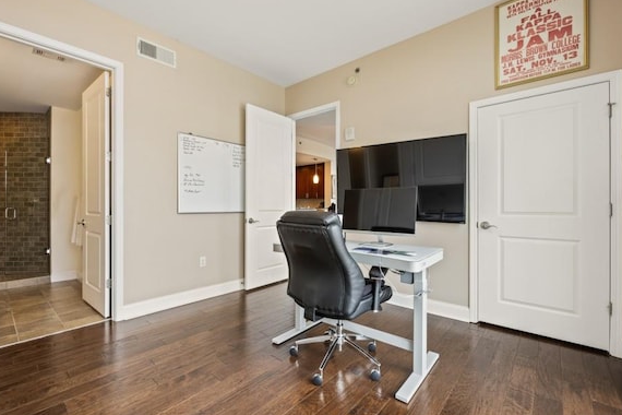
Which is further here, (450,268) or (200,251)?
(200,251)

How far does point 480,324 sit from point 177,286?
3.04 metres

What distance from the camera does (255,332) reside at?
255 cm

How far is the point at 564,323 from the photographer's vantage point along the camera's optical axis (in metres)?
2.39

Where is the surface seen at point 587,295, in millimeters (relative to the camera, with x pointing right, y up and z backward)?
(2065, -657, -2297)

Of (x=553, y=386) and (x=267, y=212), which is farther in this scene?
(x=267, y=212)

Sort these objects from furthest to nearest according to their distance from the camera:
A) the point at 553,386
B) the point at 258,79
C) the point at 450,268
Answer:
the point at 258,79 → the point at 450,268 → the point at 553,386

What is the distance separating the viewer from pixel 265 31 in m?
3.03

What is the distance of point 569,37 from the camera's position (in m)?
2.36

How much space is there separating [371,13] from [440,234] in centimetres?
219

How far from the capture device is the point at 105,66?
8.75 feet

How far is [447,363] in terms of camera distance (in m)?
2.10

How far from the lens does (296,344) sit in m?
2.19

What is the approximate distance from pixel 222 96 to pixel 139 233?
1.89 meters

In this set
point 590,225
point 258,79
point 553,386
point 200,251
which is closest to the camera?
point 553,386

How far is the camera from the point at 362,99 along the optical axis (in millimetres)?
3526

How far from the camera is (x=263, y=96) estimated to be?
4170mm

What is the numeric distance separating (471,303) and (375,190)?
1.40 m

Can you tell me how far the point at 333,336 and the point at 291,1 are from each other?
2.79m

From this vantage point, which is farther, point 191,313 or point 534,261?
point 191,313

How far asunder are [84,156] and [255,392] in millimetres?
3263

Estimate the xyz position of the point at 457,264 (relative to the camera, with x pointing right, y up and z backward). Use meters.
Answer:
(1.39, -0.55, -2.88)

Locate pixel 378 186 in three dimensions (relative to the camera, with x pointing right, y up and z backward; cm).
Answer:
(70, 22, -314)
